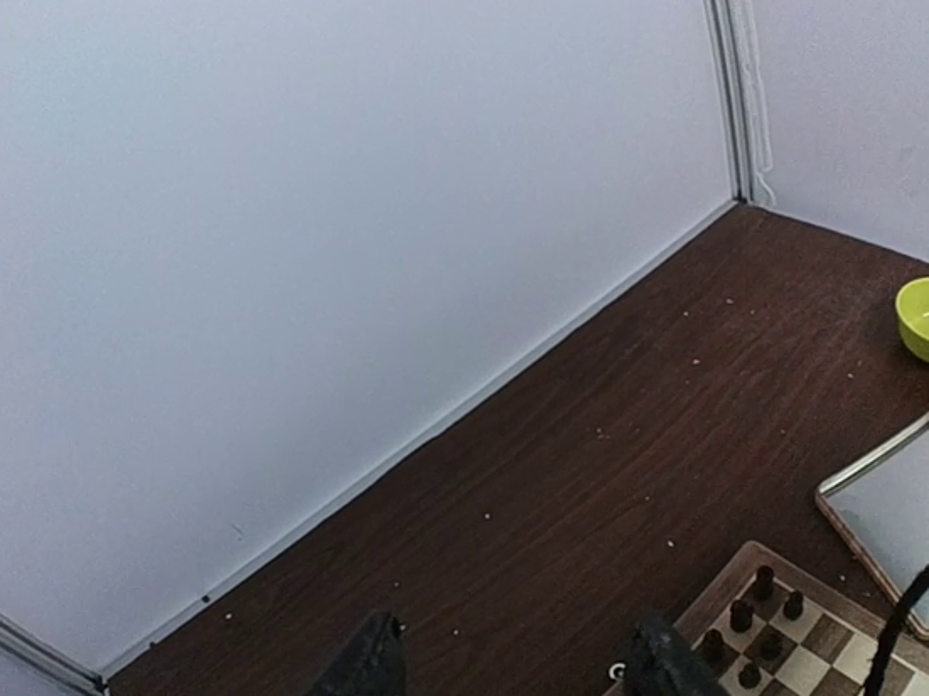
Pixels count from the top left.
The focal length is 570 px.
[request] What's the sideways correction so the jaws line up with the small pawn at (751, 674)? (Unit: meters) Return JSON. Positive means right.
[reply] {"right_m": 0.164}
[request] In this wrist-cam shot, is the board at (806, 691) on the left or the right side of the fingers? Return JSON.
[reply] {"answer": "right"}
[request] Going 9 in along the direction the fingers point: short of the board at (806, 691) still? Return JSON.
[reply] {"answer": false}
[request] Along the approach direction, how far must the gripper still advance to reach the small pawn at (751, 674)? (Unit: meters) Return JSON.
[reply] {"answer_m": 0.140}
